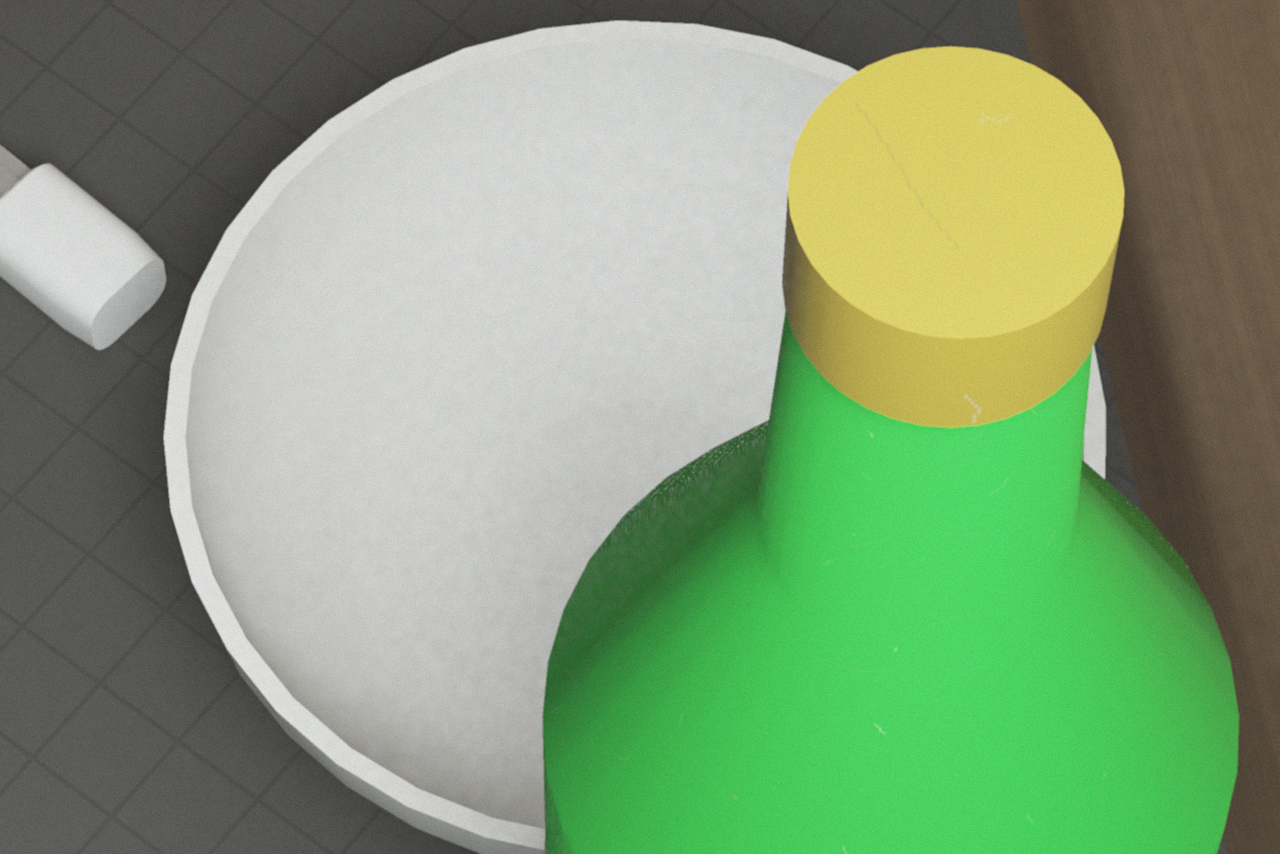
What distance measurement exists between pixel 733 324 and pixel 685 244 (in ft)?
0.05

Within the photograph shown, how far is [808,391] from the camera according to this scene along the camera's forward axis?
0.48m

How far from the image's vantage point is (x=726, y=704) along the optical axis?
523mm

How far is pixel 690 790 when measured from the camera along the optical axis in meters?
0.53

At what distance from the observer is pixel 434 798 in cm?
70.4

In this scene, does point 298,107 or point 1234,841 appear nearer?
point 1234,841

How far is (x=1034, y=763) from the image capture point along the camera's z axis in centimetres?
52.1

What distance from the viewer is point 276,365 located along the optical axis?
0.76 m

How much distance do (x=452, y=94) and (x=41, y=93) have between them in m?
0.08

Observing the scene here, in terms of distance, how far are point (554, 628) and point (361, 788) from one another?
6.3 cm

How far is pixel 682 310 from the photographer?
785 millimetres

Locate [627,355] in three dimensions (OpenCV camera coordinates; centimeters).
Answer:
(-0.2, -1.1, 78.5)

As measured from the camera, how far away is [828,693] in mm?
513

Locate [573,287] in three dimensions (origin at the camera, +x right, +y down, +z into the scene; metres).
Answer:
(-0.010, -0.021, 0.784)

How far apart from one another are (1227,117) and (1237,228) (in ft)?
0.05

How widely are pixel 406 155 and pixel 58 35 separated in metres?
0.08

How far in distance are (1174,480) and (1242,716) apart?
0.135 feet

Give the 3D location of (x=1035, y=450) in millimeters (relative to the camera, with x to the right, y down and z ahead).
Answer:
(37, 2, 478)

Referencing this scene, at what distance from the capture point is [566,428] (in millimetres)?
781
